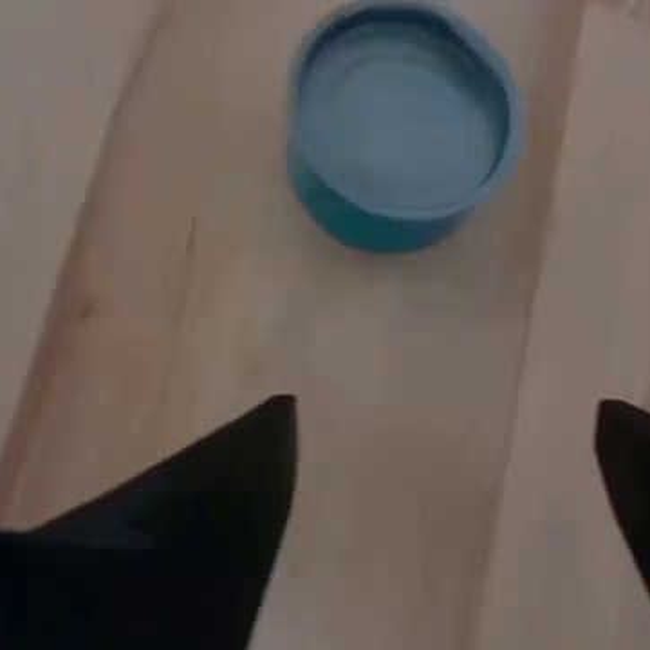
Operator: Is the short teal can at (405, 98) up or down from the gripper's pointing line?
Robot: up
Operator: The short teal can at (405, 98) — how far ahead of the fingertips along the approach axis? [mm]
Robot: 89 mm
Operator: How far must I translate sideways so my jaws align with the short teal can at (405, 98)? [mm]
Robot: left by 11 mm
